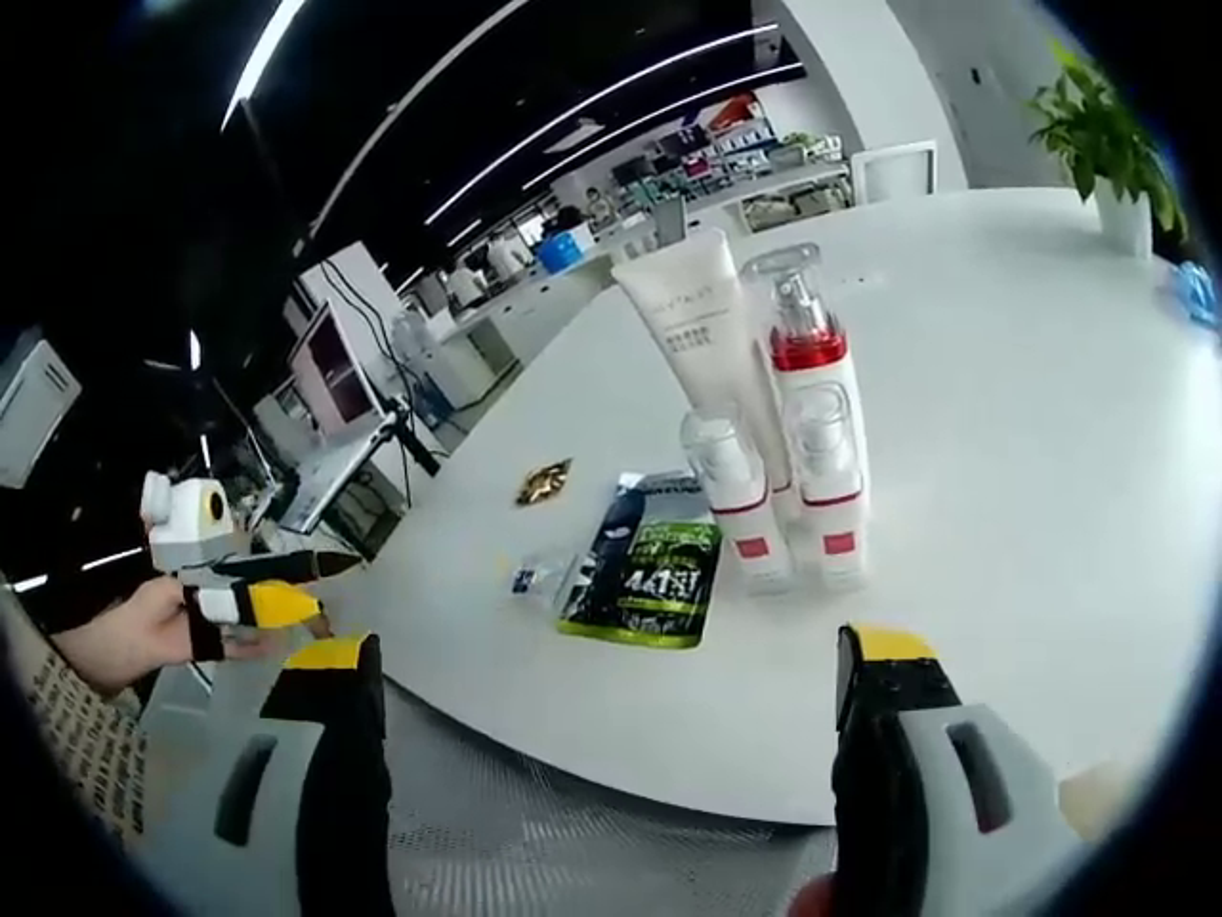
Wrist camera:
A horizontal line sweeps down the photo from the top edge. Which of the small bottle @ (718, 447) or the white tube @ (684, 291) does it touch first?
Options: the white tube | the small bottle
the white tube
Would a line sliding down from the top of the photo reach the small bottle @ (718, 447) before the white tube?
Options: yes | no
no
